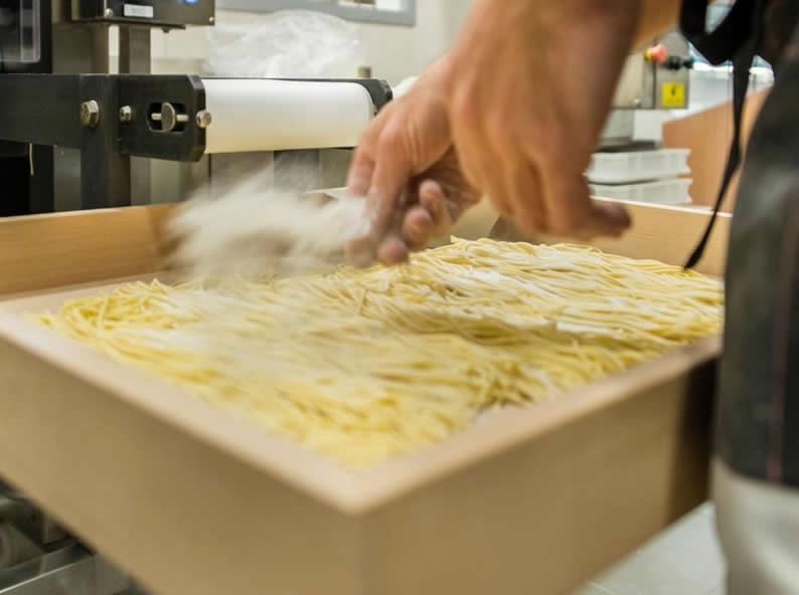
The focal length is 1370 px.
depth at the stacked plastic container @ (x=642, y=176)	355.1 centimeters
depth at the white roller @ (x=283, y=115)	213.5 centimeters
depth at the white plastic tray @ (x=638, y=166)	352.6 centimeters
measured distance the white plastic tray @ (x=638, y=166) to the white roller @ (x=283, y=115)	160.4 centimeters
